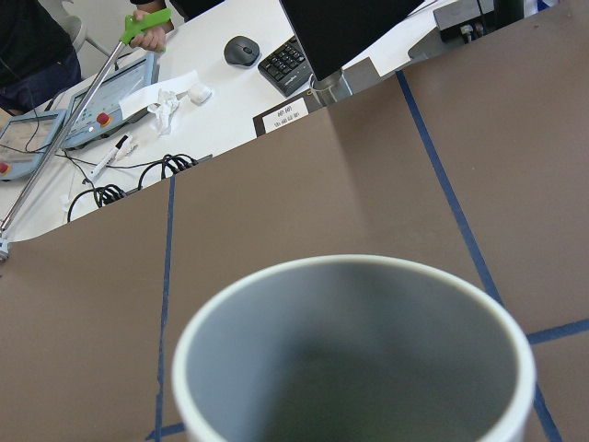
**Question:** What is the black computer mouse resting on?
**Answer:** The mouse is resting on a white table.

**Question:** Along the viewing direction, how far away is pixel (165, 94) (centimetres)? Round it.
**Answer:** 100 cm

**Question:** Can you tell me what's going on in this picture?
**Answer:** A pale, round, cup-like object fills the foreground over a brown surface marked with blue lines, while a person holds a green-handled pole near a white table with computer gear.

**Question:** Are the camera and the green grabber at (139, 28) less than 62 cm apart?
**Answer:** no

**Question:** Check whether pixel (518, 308) lies at a greater depth than pixel (547, 102).
**Answer:** no

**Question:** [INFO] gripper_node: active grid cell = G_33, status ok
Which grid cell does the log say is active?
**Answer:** Grid cell G_33

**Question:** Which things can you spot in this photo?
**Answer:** There is a pale round cup-like object, a brown surface with blue lines, a mouse, a keypad, a monitor, coiled black cables, control panels with red buttons, and a person holding a green-handled pole.

